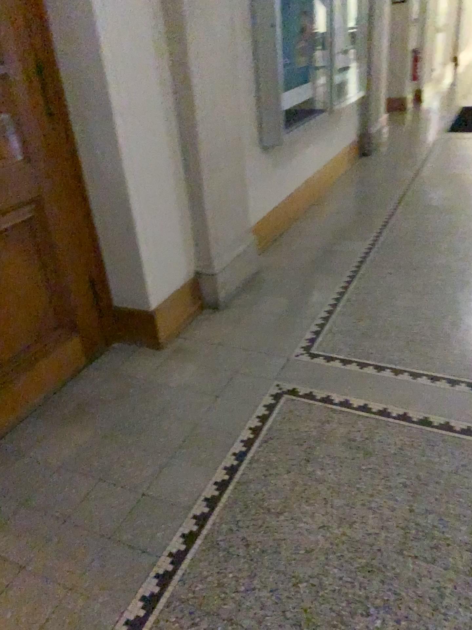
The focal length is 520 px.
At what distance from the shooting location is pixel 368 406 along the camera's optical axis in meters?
2.26

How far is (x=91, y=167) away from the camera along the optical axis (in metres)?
2.45

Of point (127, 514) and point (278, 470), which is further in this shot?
point (278, 470)

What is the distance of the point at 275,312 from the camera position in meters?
3.06

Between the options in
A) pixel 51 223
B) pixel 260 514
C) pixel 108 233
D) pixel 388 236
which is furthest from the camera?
pixel 388 236

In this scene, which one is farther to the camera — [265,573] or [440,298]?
[440,298]

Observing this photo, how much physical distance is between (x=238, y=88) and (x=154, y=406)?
2.23m

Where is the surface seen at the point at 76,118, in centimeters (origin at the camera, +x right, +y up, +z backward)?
(-72, 86, -235)

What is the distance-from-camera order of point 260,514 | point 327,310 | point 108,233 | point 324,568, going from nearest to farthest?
point 324,568 → point 260,514 → point 108,233 → point 327,310

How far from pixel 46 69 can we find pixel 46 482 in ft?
5.64

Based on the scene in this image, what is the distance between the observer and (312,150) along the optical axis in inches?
196

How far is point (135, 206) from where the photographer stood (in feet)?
8.30

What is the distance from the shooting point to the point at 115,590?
159 centimetres

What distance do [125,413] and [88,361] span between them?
0.53 metres

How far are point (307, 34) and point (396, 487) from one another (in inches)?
142

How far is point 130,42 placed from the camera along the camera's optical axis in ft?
7.76

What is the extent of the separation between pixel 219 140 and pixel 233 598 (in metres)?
2.43

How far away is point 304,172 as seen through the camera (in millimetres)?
4859

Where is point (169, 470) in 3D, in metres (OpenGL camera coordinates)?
(-0.25, -0.63, -2.02)

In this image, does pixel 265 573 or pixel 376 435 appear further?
pixel 376 435

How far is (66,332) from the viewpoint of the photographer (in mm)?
2590

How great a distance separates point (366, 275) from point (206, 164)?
126 centimetres

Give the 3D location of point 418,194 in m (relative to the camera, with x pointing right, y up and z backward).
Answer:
(1.67, 1.04, -4.75)
